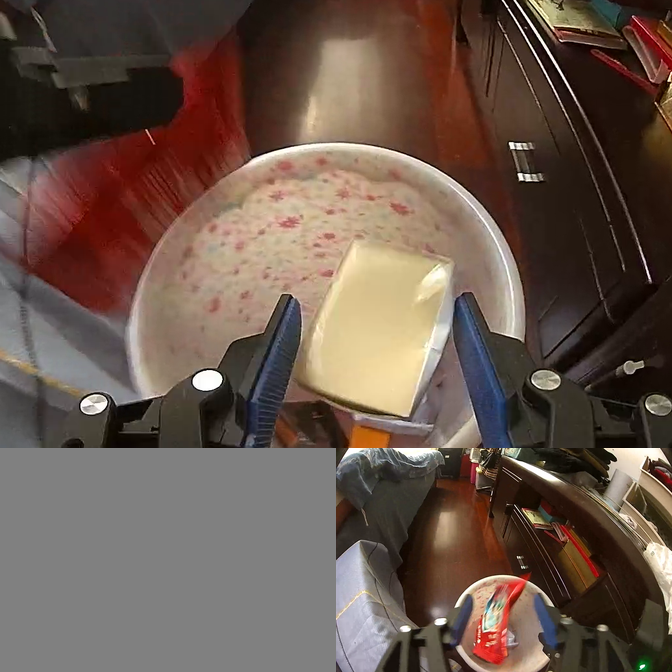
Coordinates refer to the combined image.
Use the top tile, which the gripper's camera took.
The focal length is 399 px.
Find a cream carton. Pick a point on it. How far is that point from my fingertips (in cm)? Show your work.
Where the fingertips would meet: at (378, 311), depth ≈ 12.9 cm
Cream carton: at (380, 333), depth ≈ 10.8 cm
Ahead = object depth - fingertip depth = 10.8 - 12.9 = -2.1 cm
Right of the fingertips ≈ 0.1 cm
Down from the fingertips ≈ 0.0 cm
Distance = sqrt(ahead^2 + right^2 + down^2) = sqrt((-2.1)^2 + 0.1^2 + 0.0^2) = 2.1 cm
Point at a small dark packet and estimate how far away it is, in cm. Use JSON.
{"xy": [309, 427], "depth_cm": 31.6}
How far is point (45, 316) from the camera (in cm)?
18.4
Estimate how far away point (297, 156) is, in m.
0.26
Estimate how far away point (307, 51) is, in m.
1.18
